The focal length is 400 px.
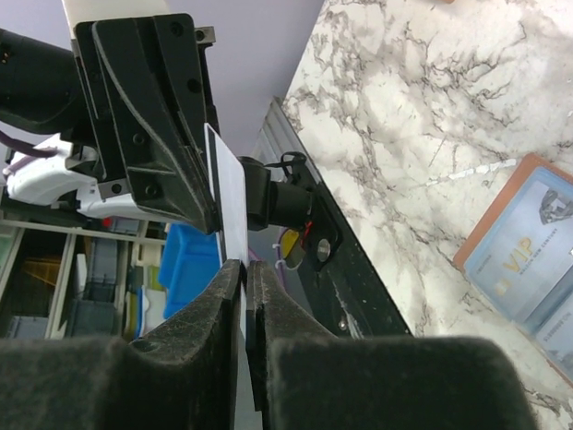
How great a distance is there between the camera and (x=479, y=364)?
3.4cm

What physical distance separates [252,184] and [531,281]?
32.7 centimetres

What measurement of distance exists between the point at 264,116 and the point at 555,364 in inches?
25.57

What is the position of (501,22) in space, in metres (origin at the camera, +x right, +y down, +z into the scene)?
(0.178, -0.160, 0.339)

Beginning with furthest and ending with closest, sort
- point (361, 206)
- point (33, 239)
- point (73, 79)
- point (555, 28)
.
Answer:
1. point (33, 239)
2. point (361, 206)
3. point (555, 28)
4. point (73, 79)

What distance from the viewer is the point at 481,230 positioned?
1.065 ft

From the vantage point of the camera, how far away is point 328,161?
1.851ft

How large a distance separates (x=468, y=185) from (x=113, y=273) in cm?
249.9

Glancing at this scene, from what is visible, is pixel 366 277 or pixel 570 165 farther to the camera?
pixel 366 277

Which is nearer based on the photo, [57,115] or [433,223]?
[57,115]

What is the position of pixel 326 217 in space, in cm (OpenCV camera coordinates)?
(5.2, 0.3, 53.5)

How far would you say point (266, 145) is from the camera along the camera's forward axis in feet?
2.56

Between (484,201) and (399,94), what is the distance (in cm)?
17.1

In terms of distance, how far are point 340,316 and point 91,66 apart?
382mm

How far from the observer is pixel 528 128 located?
0.30 meters

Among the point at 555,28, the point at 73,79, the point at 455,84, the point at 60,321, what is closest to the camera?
the point at 73,79

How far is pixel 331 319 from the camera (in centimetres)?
49.6

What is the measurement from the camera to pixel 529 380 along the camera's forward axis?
27.9 cm

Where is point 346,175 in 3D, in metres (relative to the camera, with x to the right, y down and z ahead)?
(0.076, -0.050, 0.518)

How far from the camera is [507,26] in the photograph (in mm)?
333

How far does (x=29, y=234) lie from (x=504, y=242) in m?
2.84

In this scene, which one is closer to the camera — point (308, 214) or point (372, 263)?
point (372, 263)

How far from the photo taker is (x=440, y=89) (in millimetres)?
390
